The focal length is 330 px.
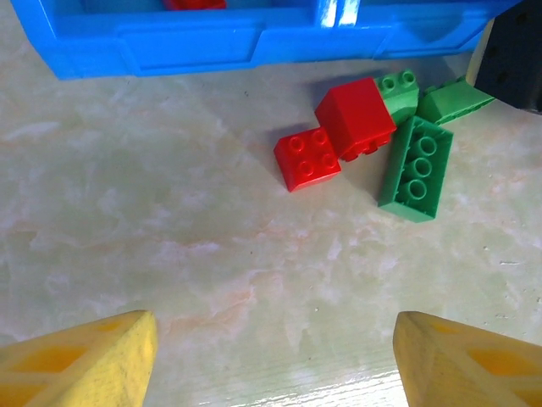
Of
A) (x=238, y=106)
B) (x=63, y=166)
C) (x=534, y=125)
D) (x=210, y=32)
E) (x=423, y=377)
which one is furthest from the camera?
(x=534, y=125)

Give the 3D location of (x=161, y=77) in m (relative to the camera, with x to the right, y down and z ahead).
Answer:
(-0.072, -0.083, 0.218)

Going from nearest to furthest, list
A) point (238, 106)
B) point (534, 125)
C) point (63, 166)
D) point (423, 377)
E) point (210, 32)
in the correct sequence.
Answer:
1. point (423, 377)
2. point (210, 32)
3. point (63, 166)
4. point (238, 106)
5. point (534, 125)

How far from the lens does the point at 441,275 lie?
0.750 feet

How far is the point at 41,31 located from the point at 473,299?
0.976 feet

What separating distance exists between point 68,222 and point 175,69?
0.109 metres

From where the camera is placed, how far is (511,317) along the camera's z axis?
9.14 inches

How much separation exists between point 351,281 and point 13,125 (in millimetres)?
227

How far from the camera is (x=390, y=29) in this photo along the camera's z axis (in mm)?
195

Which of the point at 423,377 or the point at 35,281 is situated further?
the point at 35,281

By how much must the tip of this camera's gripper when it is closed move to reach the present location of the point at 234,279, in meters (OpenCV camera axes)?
(-0.023, 0.016, 0.107)

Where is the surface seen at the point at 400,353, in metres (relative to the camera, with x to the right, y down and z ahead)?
(0.036, 0.041, 0.091)

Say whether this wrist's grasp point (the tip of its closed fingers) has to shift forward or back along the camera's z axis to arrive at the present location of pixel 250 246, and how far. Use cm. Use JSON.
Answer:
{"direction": "forward", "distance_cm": 11.3}

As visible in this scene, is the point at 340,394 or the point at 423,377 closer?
the point at 423,377

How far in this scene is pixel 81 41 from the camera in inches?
6.31

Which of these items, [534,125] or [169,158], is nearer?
[169,158]

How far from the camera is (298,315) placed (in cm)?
20.5

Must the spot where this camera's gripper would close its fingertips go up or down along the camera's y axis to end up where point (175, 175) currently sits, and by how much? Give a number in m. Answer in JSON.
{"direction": "up", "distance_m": 0.047}

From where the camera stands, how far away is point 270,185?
0.218 m

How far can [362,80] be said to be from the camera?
21.0cm

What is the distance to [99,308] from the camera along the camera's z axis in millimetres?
185

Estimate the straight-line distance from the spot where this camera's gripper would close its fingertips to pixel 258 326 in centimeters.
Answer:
11.4

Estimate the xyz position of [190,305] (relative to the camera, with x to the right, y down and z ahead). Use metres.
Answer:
(-0.047, 0.060, 0.194)

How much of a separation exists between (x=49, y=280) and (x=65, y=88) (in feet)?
0.382

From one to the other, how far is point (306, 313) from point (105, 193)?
0.142m

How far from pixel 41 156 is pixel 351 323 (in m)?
0.214

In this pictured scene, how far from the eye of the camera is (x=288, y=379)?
0.645ft
